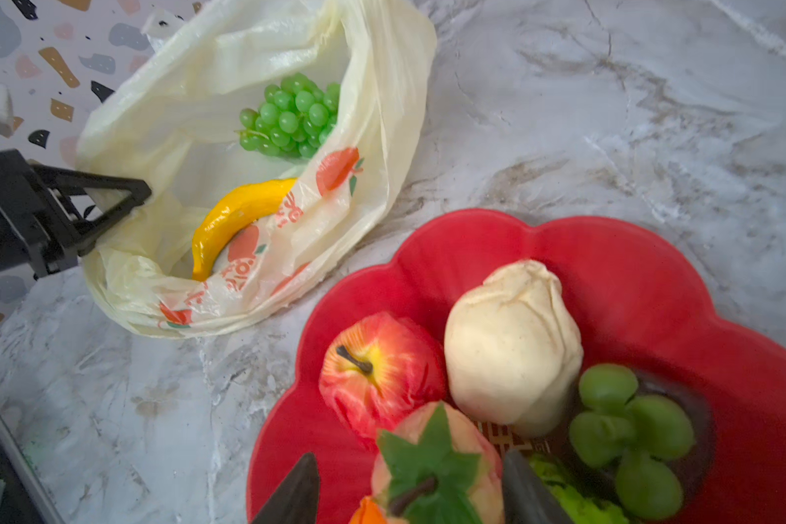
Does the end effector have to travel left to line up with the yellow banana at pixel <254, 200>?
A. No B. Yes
B. Yes
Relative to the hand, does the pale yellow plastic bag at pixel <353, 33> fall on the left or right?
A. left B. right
A. left
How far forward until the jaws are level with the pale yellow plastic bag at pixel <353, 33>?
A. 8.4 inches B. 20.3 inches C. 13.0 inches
A. 8.4 inches
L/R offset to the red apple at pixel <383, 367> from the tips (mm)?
left by 15 millimeters
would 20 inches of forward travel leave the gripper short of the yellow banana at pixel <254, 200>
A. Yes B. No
B. No
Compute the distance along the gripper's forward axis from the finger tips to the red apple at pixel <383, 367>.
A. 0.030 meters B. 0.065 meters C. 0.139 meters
B. 0.065 meters
